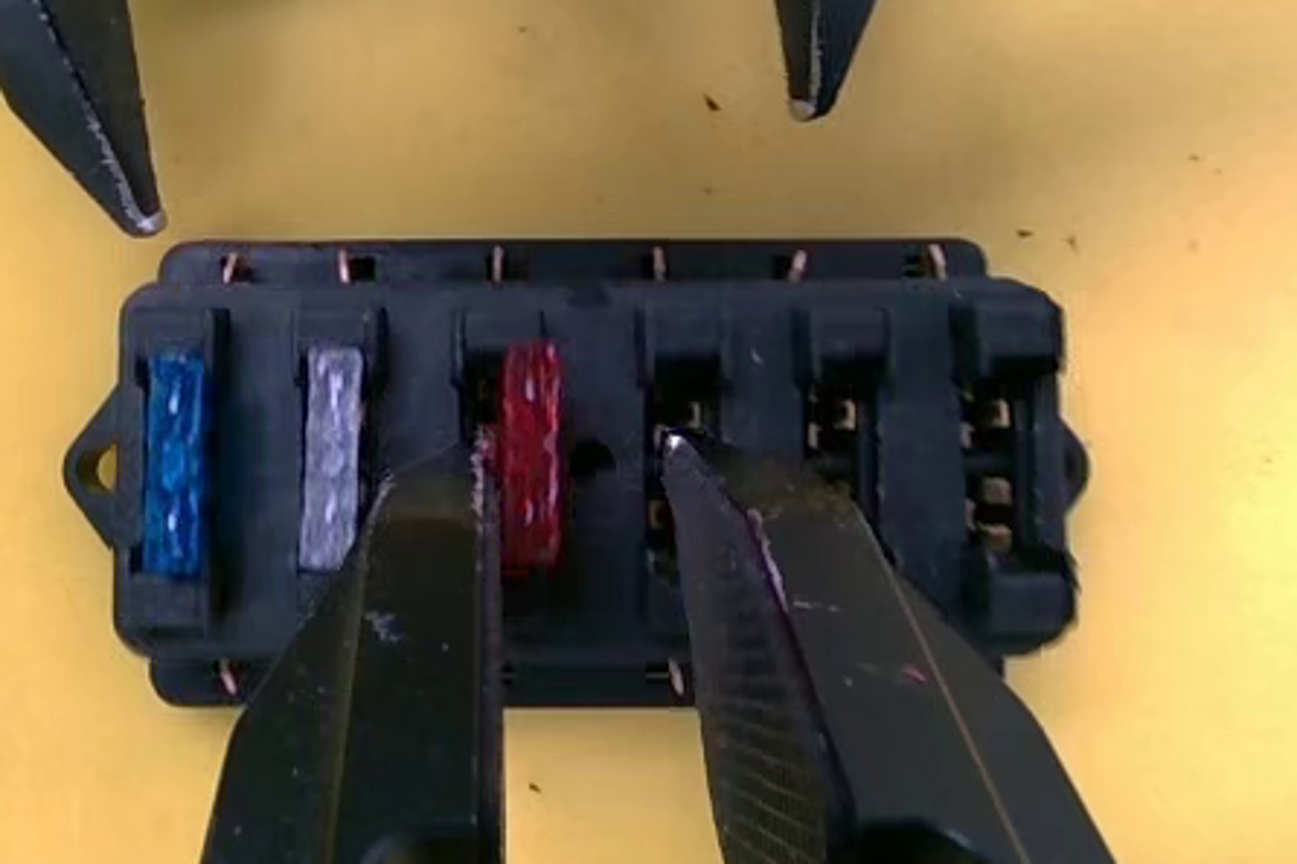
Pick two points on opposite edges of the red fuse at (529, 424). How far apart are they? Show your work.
Physical size ≈ 2.2 cm
Edge pixels: (529, 341), (529, 571)
Size in the image = 571 - 341 = 230 px
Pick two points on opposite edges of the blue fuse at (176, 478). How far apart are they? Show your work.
Physical size ≈ 2.2 cm
Edge pixels: (173, 577), (181, 350)
Size in the image = sqrt((181 - 173)^2 + (577 - 350)^2) = 227 px
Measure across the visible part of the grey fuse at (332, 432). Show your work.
Physical size ≈ 2.1 cm
Edge pixels: (328, 569), (336, 348)
Size in the image = sqrt((336 - 328)^2 + (569 - 348)^2) = 221 px
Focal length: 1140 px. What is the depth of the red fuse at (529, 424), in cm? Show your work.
Distance from the camera = focal length * physical size / size in the image = 1140 * 2.2 / 230 = 10.9 cm
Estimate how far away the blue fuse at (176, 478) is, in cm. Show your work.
Distance from the camera = focal length * physical size / size in the image = 1140 * 2.2 / 227 = 11.0 cm
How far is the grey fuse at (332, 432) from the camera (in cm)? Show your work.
Distance from the camera = focal length * physical size / size in the image = 1140 * 2.1 / 221 = 10.8 cm
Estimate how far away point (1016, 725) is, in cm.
6.5
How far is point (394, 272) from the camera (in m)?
0.126
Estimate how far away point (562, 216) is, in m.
0.136
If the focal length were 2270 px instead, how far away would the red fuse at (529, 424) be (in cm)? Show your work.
Distance from the camera = focal length * physical size / size in the image = 2270 * 2.2 / 230 = 21.7 cm
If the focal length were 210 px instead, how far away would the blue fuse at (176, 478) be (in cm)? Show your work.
Distance from the camera = focal length * physical size / size in the image = 210 * 2.2 / 227 = 2.0 cm
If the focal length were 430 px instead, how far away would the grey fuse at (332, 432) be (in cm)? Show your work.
Distance from the camera = focal length * physical size / size in the image = 430 * 2.1 / 221 = 4.1 cm
